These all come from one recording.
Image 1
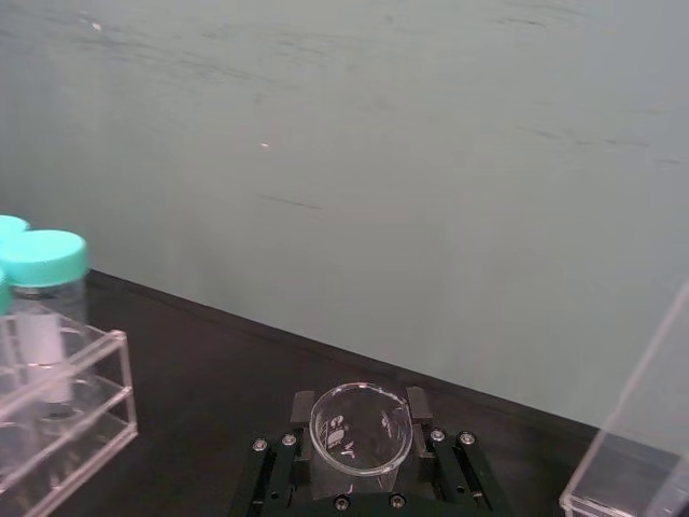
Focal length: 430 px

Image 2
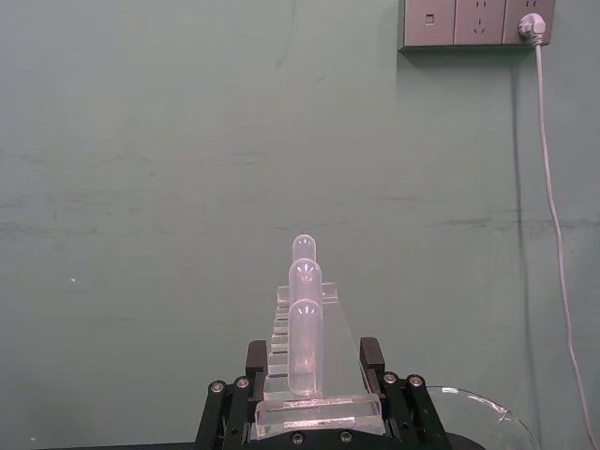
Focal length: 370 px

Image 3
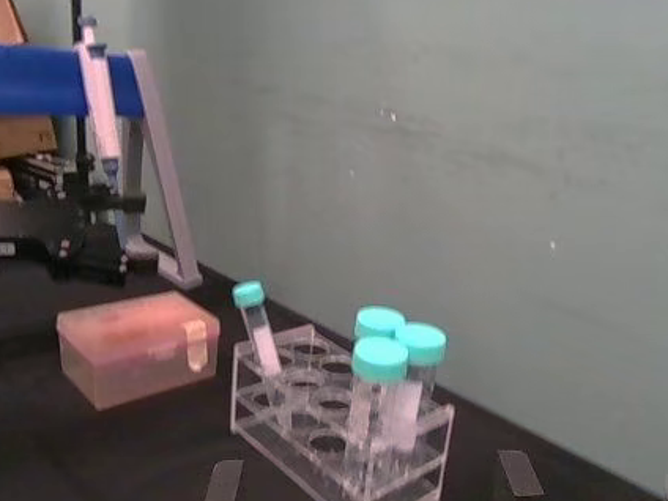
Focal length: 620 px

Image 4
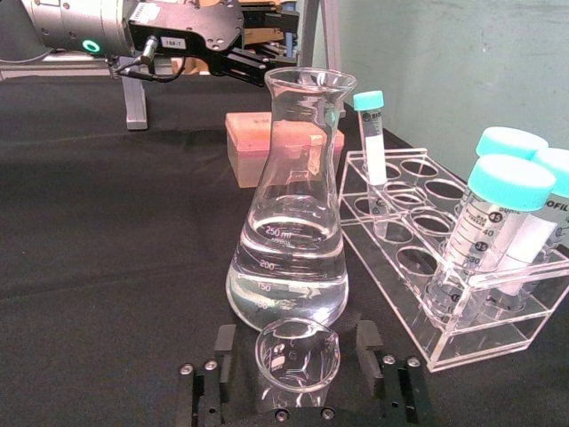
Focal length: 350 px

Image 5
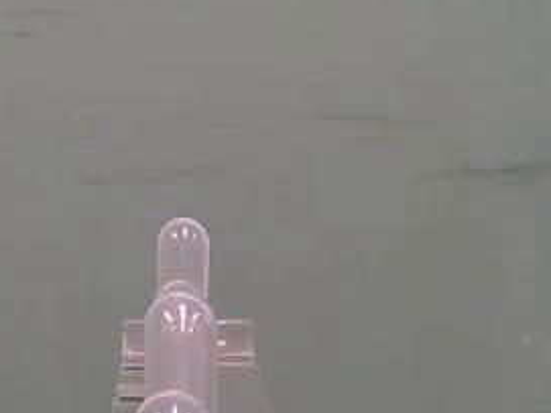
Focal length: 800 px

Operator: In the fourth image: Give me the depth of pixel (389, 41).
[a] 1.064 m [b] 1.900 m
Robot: [a] 1.064 m
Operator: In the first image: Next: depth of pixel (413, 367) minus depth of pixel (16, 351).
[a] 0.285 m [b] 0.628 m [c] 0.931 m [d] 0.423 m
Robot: [b] 0.628 m
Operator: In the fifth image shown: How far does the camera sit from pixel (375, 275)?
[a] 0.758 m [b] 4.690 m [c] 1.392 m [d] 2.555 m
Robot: [a] 0.758 m
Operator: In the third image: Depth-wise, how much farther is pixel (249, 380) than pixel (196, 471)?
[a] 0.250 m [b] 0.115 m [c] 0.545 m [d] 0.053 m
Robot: [b] 0.115 m
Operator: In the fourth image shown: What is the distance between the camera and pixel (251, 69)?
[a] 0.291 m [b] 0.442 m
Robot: [a] 0.291 m
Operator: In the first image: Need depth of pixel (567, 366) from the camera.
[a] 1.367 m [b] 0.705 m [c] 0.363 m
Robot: [b] 0.705 m
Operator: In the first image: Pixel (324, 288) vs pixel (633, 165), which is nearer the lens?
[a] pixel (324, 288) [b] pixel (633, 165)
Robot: [b] pixel (633, 165)
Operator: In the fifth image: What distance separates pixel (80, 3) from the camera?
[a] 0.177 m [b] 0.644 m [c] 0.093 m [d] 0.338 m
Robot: [b] 0.644 m
